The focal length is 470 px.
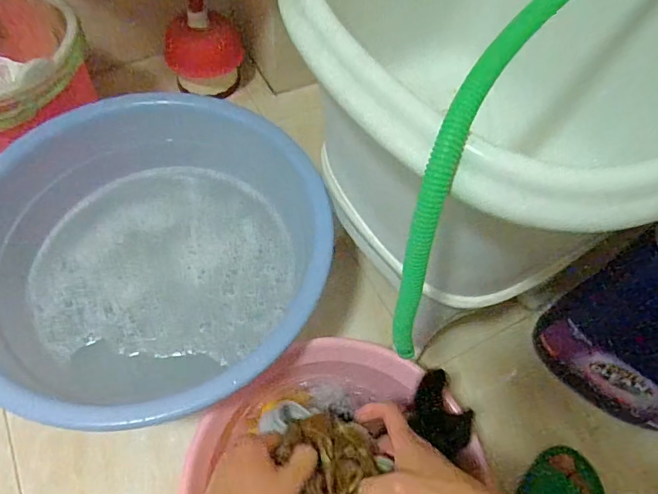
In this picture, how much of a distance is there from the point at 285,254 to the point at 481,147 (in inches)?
18.61

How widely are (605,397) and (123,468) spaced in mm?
682

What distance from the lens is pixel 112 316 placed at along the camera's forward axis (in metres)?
0.682

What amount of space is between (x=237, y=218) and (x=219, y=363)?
0.812 feet

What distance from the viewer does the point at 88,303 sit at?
0.686 metres

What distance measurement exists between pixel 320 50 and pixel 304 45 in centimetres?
2.2

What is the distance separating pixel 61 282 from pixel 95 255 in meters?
0.063

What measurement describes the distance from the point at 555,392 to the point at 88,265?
77.7 centimetres

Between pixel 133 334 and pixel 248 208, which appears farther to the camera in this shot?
pixel 248 208

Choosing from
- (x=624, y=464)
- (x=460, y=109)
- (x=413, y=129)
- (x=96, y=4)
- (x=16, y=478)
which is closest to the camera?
(x=460, y=109)

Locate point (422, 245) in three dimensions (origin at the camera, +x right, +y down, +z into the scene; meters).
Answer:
(0.067, -0.001, 0.338)

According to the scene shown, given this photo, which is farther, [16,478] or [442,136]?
[16,478]

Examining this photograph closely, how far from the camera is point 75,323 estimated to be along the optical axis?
0.668 m

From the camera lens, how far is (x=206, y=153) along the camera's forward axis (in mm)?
809

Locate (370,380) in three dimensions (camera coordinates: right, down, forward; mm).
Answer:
(59, 190, 667)

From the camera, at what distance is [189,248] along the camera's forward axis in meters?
0.748

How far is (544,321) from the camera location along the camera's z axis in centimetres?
70.8

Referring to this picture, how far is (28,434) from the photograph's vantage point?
0.648m

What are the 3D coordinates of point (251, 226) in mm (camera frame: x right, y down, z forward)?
(-131, -34, 775)

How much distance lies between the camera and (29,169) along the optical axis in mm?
684

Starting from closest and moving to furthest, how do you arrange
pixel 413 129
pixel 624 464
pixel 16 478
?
pixel 413 129 < pixel 16 478 < pixel 624 464

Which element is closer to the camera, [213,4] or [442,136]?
[442,136]

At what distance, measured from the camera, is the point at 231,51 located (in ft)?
3.279
